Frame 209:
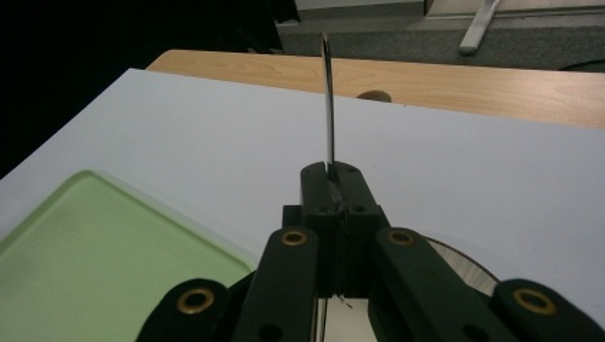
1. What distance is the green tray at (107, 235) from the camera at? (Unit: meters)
0.360 meters.
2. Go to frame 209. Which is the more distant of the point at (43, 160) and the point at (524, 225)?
The point at (43, 160) is further.
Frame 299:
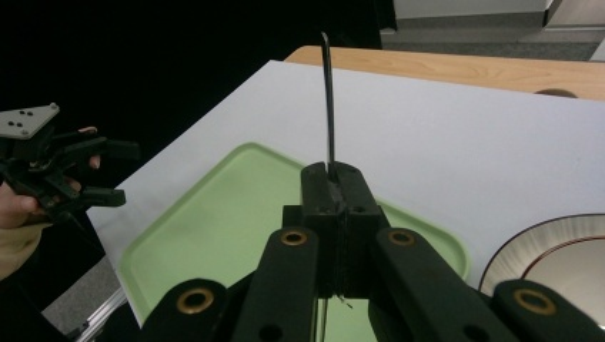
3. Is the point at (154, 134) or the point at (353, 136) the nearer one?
The point at (353, 136) sits closer.
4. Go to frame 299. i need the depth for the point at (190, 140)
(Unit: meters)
Estimated at 0.607 meters.
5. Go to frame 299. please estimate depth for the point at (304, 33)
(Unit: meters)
Roughly 1.300 meters from the viewpoint.
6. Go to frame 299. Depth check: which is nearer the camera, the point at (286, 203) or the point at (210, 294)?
I'd say the point at (210, 294).
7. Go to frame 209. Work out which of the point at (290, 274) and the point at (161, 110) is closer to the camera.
That would be the point at (290, 274).
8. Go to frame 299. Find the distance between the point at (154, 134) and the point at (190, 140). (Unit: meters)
I get 0.540 meters.
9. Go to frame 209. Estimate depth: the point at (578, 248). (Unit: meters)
Estimated at 0.208 meters.
